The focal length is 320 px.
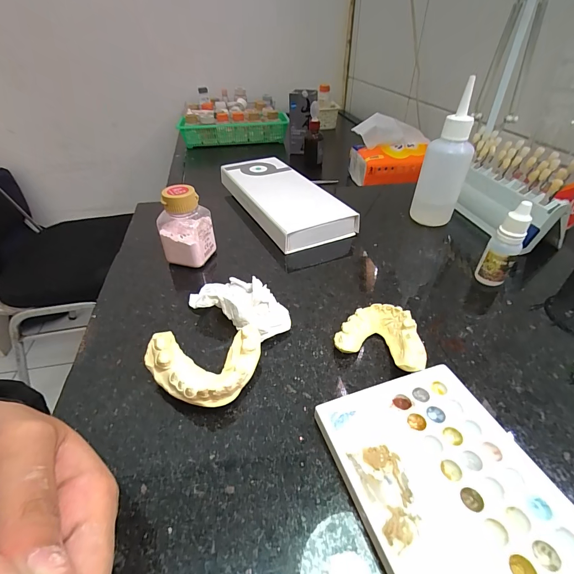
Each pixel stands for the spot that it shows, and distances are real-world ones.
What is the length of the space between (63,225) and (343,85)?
43.31 inches

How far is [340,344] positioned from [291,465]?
3.39 inches

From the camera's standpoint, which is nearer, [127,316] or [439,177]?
[127,316]

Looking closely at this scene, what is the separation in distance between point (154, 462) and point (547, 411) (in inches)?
9.32

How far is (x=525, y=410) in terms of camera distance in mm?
201

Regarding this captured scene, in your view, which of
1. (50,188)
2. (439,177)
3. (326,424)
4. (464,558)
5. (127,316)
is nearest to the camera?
(464,558)

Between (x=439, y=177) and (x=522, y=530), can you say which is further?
(x=439, y=177)

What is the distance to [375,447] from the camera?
172 mm

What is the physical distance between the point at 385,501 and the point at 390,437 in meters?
0.03

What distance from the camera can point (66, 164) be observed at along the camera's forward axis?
1.23 metres

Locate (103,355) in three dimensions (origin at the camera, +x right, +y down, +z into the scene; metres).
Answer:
(-0.134, 0.050, 0.235)

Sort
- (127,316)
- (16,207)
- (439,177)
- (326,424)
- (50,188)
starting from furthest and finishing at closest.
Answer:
(50,188) > (16,207) > (439,177) > (127,316) > (326,424)

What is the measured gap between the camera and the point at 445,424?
184mm

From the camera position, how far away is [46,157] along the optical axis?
3.991 ft

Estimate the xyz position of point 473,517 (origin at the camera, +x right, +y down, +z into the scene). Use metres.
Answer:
(0.086, 0.106, 0.149)

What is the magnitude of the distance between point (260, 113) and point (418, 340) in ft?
2.90

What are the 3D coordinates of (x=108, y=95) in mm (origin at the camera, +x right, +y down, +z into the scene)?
(-566, -608, 1024)

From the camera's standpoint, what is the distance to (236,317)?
24.3 cm

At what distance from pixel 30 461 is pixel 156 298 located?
0.18m

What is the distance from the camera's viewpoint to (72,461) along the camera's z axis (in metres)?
0.13

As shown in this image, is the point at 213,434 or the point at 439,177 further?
the point at 439,177

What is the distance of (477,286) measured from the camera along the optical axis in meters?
0.30

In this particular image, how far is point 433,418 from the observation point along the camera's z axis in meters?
0.19
